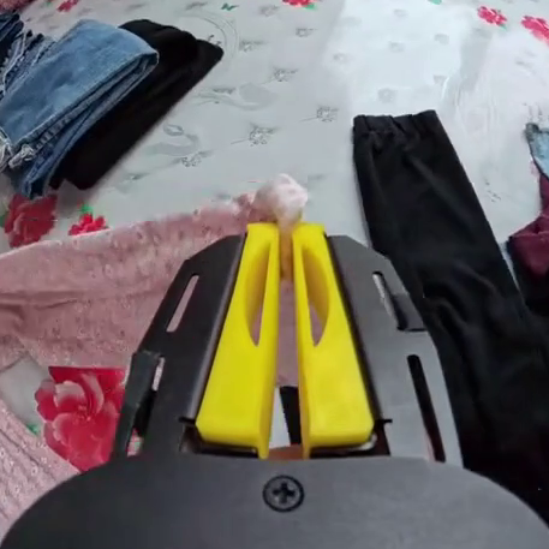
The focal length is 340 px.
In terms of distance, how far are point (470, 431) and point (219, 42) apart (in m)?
0.800

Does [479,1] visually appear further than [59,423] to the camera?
Yes

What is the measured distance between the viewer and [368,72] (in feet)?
1.743

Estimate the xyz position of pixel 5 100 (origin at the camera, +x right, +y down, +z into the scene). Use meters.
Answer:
(-0.490, -0.299, 0.439)

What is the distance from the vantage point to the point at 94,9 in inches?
27.76

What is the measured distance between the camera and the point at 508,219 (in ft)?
1.436

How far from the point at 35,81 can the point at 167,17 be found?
392 millimetres

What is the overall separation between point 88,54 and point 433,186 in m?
0.598

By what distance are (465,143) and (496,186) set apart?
8.9cm

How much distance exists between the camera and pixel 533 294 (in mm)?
373

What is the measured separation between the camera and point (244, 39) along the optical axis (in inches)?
23.14

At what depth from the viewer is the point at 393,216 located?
0.438 metres

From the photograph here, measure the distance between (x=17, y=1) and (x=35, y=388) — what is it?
1316 millimetres

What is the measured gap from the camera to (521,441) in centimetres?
30.3

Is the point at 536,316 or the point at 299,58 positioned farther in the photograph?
the point at 299,58

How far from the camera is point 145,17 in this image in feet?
2.142

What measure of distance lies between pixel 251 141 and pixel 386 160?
0.216 m

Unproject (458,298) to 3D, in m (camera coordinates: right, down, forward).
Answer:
(0.238, 0.035, 0.402)

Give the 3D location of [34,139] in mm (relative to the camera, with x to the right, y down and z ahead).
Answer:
(-367, -194, 408)

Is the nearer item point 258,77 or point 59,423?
point 59,423

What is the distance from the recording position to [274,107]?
1.738 ft
